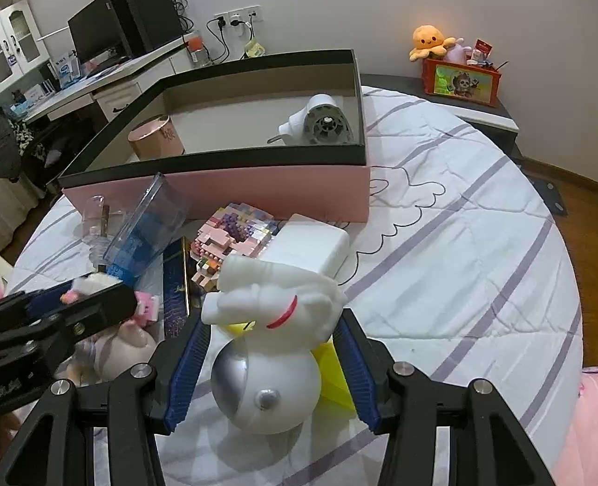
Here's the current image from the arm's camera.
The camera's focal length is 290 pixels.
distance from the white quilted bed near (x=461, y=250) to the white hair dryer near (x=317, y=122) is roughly 14.1cm
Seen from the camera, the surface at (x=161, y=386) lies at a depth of 6.5cm.
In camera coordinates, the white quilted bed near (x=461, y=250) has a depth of 16.4cm.
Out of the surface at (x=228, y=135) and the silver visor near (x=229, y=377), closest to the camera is the silver visor near (x=229, y=377).
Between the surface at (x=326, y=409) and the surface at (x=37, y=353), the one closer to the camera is the surface at (x=37, y=353).
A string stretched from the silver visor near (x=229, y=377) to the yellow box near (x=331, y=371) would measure 5.0cm.
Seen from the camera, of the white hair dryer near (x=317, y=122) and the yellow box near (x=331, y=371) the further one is the white hair dryer.
